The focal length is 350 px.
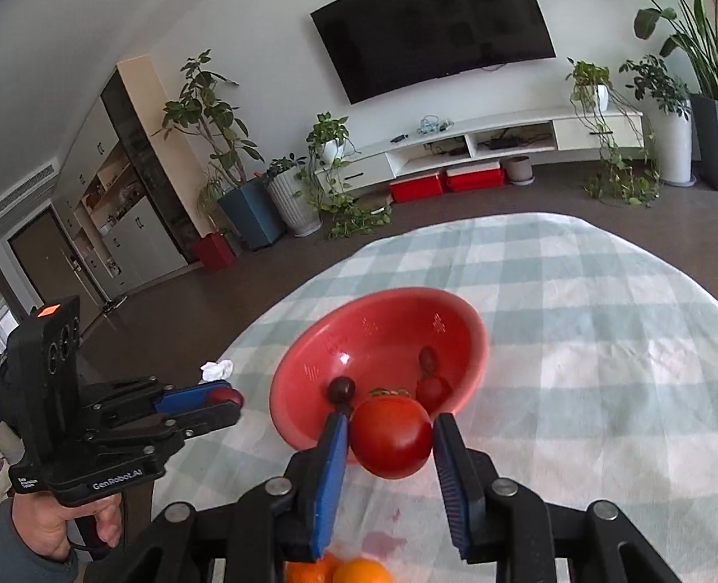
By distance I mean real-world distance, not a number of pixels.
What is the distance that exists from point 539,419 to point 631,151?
1973 millimetres

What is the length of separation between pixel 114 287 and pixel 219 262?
122.89 inches

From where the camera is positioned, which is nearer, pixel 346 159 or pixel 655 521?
pixel 655 521

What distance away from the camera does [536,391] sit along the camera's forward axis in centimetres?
25.1

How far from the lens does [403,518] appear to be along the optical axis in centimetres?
20.8

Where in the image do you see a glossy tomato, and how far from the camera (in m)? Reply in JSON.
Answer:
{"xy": [392, 438], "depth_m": 0.110}

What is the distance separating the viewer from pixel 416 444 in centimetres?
11.0

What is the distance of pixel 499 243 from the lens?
472 mm

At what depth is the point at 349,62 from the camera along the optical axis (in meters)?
1.91

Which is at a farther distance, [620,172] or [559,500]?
[620,172]

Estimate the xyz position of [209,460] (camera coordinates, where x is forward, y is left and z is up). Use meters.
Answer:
(0.331, 0.176, -0.186)

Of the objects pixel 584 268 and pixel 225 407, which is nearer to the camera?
pixel 225 407

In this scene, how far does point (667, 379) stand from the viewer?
0.631 ft

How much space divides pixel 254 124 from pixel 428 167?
145.8 centimetres

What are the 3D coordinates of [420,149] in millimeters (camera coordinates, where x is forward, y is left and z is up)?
(2139, -392, 960)

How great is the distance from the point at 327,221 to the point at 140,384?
2387 mm

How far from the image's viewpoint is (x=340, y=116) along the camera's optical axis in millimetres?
2211

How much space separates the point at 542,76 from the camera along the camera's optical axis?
1.57m
